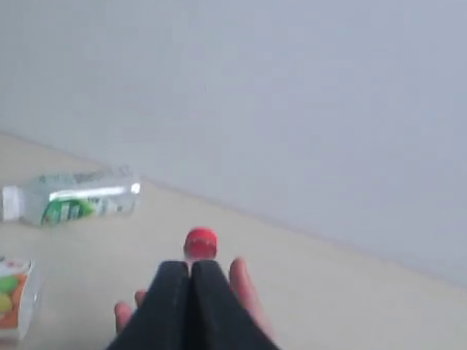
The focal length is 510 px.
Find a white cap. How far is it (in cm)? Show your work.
Location: (9, 207)
Edge pixels: (11, 186), (11, 220)
Span in pixels = 220 - 186 = 34 px
True span ≈ 4.1 cm
Distance from the camera = focal length * true span / span in pixels = 510 * 4.1 / 34 = 61.5 cm
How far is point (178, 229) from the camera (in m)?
0.689
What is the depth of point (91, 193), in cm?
64.7
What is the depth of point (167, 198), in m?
0.754
